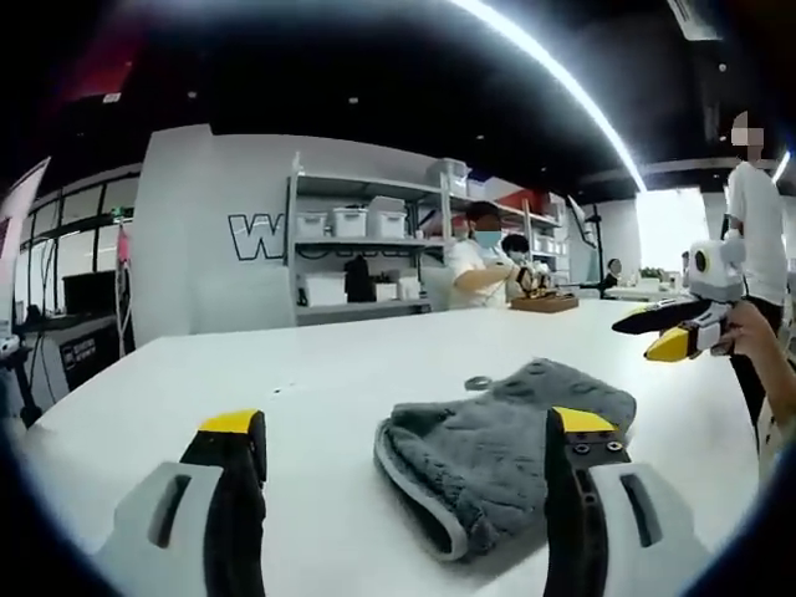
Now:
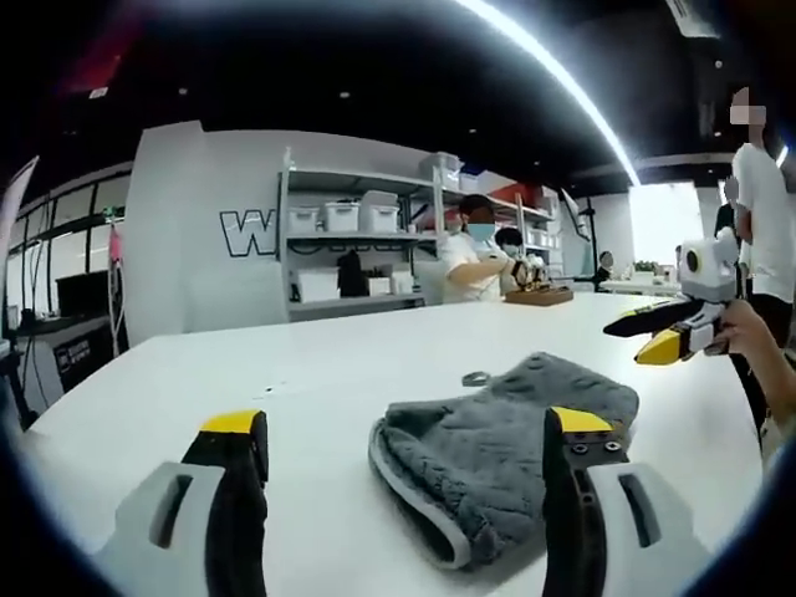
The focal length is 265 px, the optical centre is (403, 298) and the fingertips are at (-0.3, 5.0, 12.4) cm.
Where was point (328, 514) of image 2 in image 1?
[333, 508]
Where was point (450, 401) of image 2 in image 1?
[453, 403]
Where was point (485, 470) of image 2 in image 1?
[483, 467]
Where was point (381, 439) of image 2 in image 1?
[386, 438]
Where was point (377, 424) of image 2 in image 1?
[383, 424]
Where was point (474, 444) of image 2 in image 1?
[473, 443]
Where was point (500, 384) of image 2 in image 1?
[501, 388]
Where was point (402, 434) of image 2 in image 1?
[406, 433]
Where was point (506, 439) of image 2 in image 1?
[504, 439]
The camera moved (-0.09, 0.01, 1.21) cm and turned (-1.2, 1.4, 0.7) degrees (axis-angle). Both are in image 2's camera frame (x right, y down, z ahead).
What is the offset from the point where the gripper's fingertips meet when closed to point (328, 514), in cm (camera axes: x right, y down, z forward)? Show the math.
In image 1: (333, 508)
Lens distortion: too large to triangulate
Estimated depth ~ 13.9 cm
Right of the camera ~ -5.4 cm
Down from the camera ~ 15.7 cm
Offset = (right, down, depth) - fingertips = (-5.4, 15.7, 13.9) - (-0.3, 5.0, 12.4) = (-5.1, 10.7, 1.5) cm
Would closing now pinch that exact spot? no
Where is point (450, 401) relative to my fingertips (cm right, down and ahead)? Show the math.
In image 1: (453, 403)
Lens distortion: small
Corrected for the turn = (453, 403) rotated by (1.2, -1.4, -0.7) degrees = (447, 396)
Shift in y = 396 - 401 = -5 px, too small to triangulate
Estimated depth ~ 24.2 cm
Right of the camera ~ 4.7 cm
Down from the camera ~ 10.0 cm
Offset = (right, down, depth) - fingertips = (4.7, 10.0, 24.2) - (-0.3, 5.0, 12.4) = (5.0, 5.0, 11.8) cm
Would closing now pinch that exact spot? no
